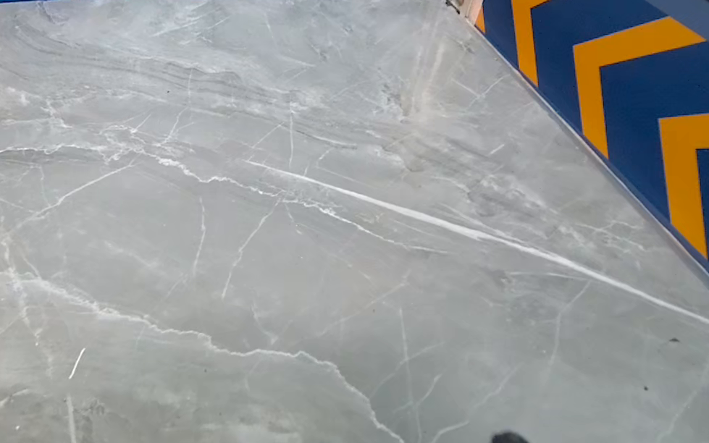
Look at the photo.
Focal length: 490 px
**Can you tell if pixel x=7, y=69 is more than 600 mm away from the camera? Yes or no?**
no

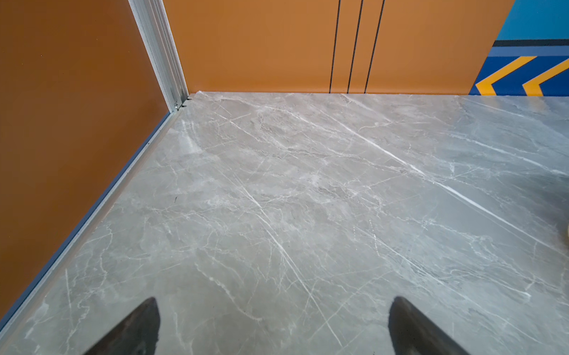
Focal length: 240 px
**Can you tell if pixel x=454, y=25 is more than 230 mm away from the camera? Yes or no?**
yes

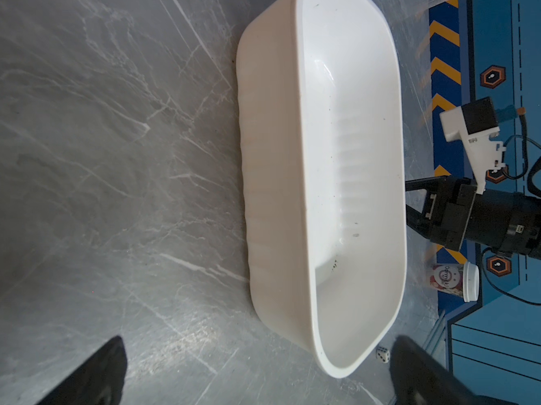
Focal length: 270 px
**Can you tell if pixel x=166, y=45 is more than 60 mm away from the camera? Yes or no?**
yes

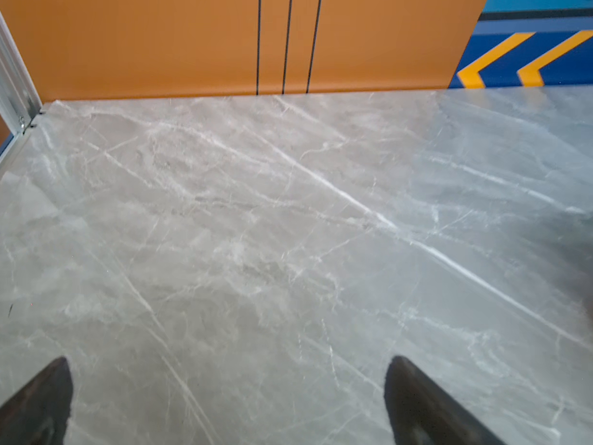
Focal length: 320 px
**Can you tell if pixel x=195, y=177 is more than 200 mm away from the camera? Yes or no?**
yes

